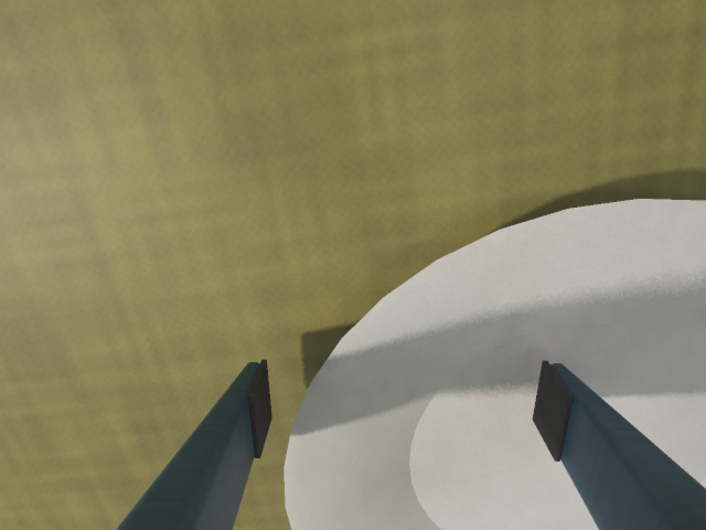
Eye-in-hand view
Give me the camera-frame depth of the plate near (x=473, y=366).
approx. 11.2 centimeters
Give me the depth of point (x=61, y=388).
approx. 12.0 centimeters
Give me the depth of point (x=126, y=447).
approx. 12.8 centimeters
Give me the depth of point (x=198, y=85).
approx. 9.1 centimeters
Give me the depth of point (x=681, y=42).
approx. 8.8 centimeters
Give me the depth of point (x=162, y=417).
approx. 12.4 centimeters
